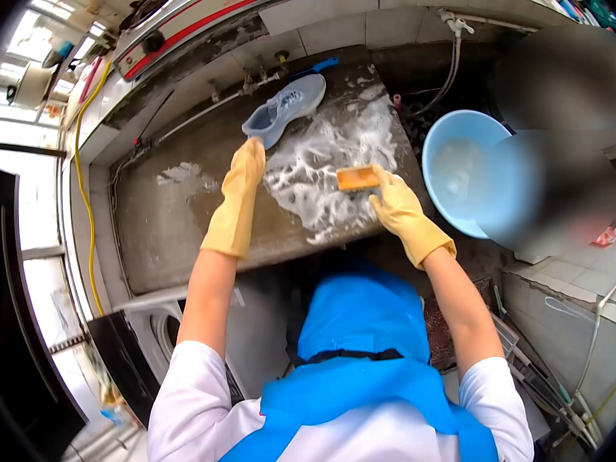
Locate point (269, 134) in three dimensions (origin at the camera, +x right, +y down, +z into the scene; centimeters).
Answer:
(-10.8, -26.3, 60.9)

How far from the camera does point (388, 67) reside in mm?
697

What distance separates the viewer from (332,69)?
62.1cm

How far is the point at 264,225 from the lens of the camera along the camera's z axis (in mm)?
679

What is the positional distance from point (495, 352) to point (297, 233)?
544mm

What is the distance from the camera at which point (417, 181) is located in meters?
0.593

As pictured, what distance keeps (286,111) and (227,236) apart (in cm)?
38.1

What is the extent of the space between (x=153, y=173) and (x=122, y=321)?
0.565 meters

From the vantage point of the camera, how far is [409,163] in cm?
59.6

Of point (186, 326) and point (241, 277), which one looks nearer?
point (186, 326)

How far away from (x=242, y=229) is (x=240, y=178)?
0.314ft

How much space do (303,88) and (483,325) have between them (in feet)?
2.222

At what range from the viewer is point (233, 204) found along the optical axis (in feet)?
1.290

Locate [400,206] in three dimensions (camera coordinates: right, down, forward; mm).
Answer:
(180, -48, 435)

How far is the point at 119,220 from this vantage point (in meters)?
0.801

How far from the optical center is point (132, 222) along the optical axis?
0.800 meters

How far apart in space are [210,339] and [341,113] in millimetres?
644

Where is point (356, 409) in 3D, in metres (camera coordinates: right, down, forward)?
(0.045, 0.178, 0.182)

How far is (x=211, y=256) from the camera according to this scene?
0.355 m
